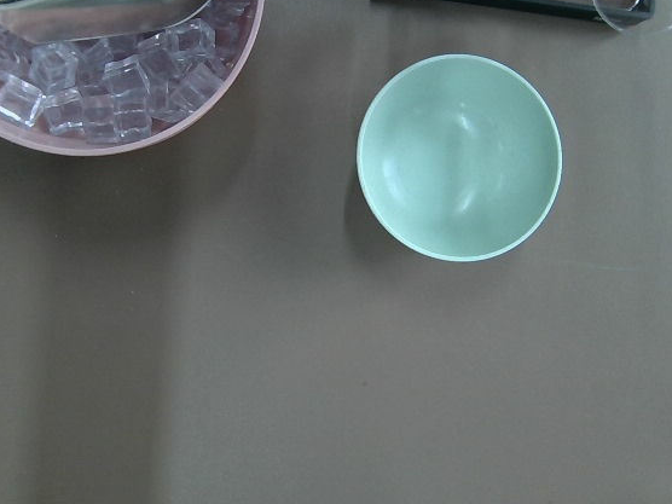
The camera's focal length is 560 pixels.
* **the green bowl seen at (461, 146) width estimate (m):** 0.13
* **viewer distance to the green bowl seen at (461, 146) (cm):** 41
